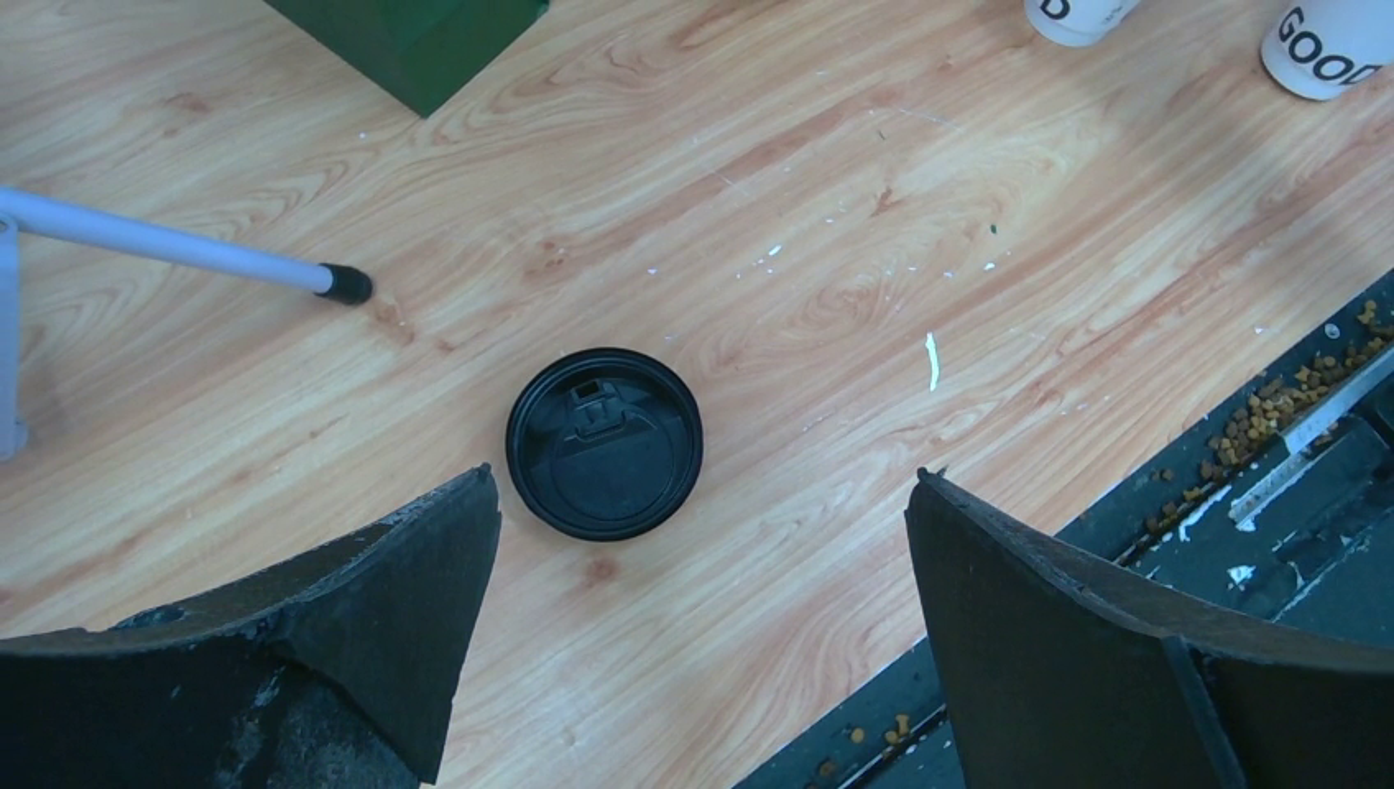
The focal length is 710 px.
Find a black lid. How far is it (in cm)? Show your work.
Position in the image: (602, 442)
Edge pixels: (507, 444), (702, 444)
Size in pixels = 702 - 507 = 195 px
True size: about 9.2 cm
Distance = focal length * true size / size in pixels = 710 * 9.2 / 195 = 33.5 cm
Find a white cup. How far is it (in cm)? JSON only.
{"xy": [1329, 41], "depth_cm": 42.4}
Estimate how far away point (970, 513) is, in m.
0.12
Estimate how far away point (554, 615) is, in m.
0.34
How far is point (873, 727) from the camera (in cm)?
35.3
